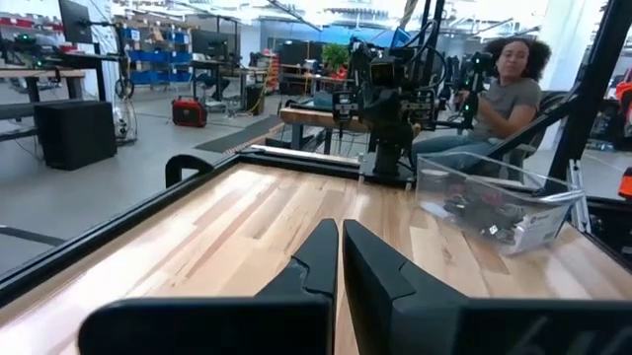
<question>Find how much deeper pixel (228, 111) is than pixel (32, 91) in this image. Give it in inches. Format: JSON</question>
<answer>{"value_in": 85.0}</answer>
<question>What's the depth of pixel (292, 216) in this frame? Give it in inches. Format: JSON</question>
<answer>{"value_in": 22.0}</answer>
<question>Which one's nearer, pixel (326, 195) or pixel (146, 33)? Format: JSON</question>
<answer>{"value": "pixel (326, 195)"}</answer>
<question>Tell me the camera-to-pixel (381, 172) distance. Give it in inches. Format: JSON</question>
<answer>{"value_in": 29.9}</answer>
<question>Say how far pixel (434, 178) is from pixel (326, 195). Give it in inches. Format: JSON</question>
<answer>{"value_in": 8.4}</answer>
